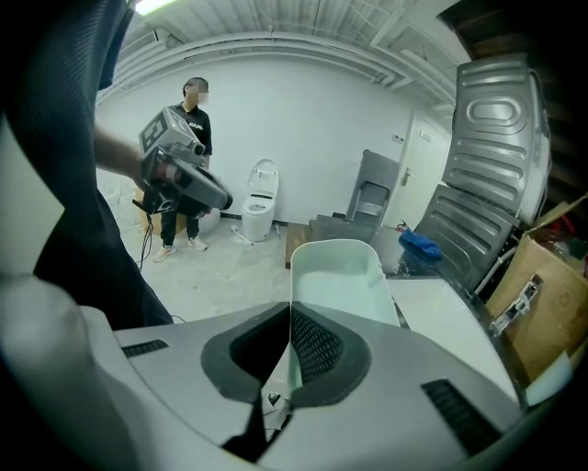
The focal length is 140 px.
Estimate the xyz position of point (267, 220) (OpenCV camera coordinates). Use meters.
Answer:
(-0.338, -0.175, 1.801)

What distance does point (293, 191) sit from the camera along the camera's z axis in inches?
81.09

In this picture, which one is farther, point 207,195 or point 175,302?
point 175,302

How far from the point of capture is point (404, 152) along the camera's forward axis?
172.3 cm

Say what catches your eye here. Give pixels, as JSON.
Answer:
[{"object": "person", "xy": [200, 121]}]

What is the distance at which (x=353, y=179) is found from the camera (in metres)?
1.988

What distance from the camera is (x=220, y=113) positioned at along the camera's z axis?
4.896 feet

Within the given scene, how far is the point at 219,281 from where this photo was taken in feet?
3.826

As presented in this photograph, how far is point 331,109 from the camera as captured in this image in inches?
60.53

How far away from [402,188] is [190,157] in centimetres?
291.1

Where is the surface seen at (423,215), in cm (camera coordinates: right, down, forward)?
(271.5, -37.7, 228.5)

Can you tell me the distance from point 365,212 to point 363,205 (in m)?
0.132

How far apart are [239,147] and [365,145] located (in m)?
1.854

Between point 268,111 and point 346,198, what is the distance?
173.5 centimetres

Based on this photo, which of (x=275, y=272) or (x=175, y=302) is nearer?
(x=175, y=302)

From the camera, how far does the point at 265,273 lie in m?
1.373

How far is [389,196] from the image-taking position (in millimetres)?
1916

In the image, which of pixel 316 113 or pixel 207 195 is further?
pixel 316 113
